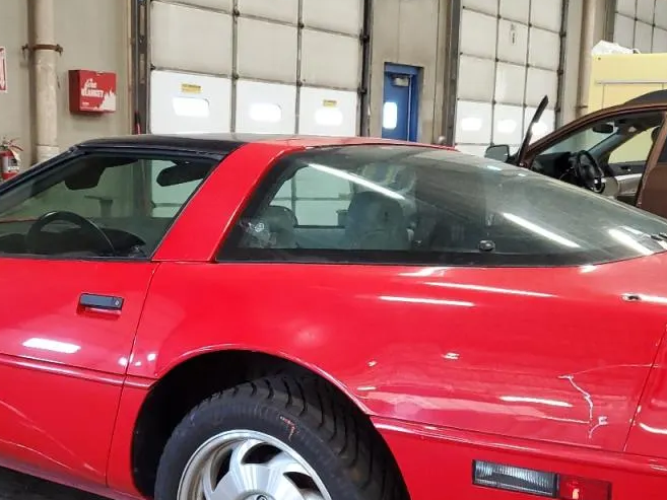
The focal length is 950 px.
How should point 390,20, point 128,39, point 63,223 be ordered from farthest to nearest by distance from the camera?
point 390,20
point 128,39
point 63,223

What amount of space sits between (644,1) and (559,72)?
3812 mm

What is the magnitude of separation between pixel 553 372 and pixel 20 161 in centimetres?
750

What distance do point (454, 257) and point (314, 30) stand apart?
32.7 ft

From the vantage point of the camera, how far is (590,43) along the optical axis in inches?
671

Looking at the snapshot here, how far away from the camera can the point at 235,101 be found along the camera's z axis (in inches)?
417

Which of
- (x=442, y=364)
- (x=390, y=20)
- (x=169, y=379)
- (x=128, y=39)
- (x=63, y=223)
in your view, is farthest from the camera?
(x=390, y=20)

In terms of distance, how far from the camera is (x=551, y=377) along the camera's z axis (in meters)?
1.79

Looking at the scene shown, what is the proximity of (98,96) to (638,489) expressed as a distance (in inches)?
313

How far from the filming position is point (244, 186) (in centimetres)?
242

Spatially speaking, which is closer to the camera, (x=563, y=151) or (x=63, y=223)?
(x=63, y=223)

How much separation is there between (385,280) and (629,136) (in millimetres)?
5462

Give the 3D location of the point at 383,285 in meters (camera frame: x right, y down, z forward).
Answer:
(0.10, 0.08, 2.03)

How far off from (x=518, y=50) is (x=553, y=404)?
1430cm

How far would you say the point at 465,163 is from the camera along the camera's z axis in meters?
2.71

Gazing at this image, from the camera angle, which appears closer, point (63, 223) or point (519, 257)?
point (519, 257)

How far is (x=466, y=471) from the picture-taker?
1.85 metres

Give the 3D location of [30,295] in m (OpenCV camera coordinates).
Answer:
(-0.82, 0.12, 2.53)

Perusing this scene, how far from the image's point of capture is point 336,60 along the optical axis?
1211cm

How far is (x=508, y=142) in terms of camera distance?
15628mm

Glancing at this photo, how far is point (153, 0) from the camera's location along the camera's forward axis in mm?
9517

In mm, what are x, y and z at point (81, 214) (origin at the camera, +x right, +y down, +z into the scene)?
(-822, -116, 3088)

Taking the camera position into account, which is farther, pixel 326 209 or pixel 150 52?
pixel 150 52
